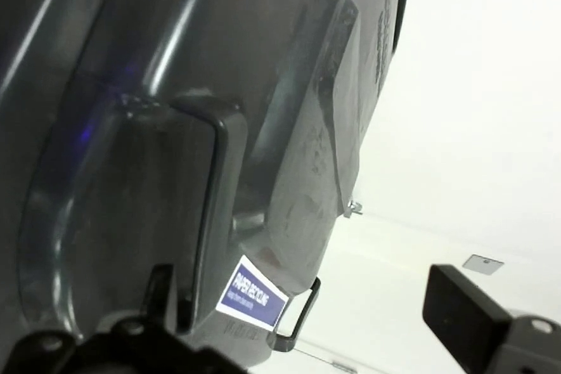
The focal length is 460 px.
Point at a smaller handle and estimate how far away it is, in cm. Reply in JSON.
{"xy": [282, 343], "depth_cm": 45.2}
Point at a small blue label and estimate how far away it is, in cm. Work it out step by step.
Pixel: (254, 300)
Edge pixels: (243, 320), (265, 277)
Size in pixels = √((265 − 243)² + (320 − 277)²) = 48 px
Physical size ≈ 3.3 cm
Distance from the camera = focal length × physical size / size in pixels = 460 × 3.3 / 48 = 31.6 cm
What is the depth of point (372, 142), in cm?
151.1
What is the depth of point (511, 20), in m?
0.84
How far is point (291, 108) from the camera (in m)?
0.23
